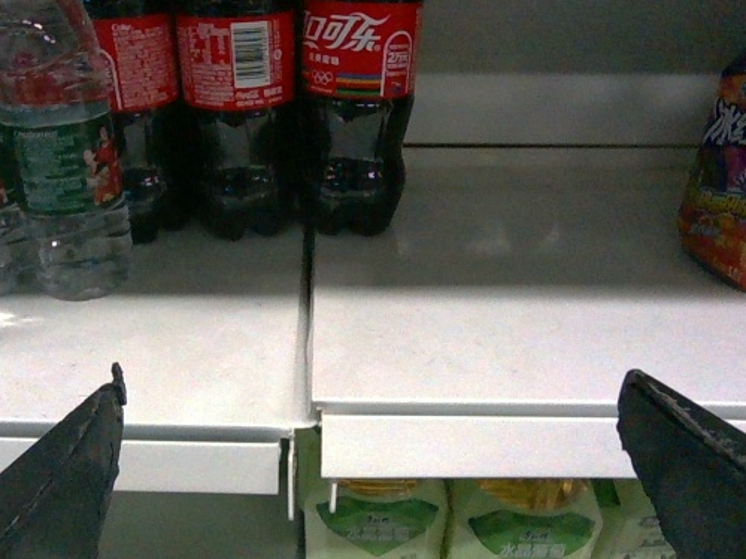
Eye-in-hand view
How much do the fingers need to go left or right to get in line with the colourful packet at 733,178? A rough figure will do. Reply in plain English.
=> The arm's lateral step to align the jaws with the colourful packet at 733,178 is 0.25 m right.
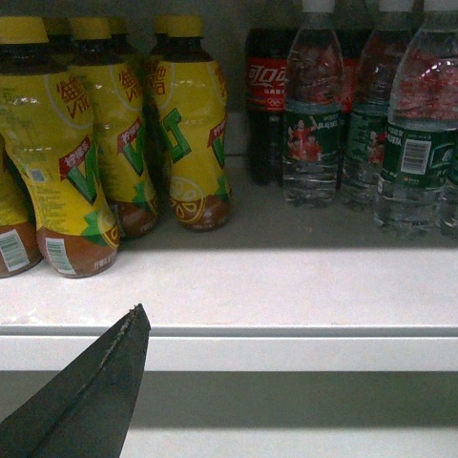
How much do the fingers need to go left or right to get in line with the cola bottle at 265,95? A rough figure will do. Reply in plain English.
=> The arm's lateral step to align the jaws with the cola bottle at 265,95 is 0.01 m left.
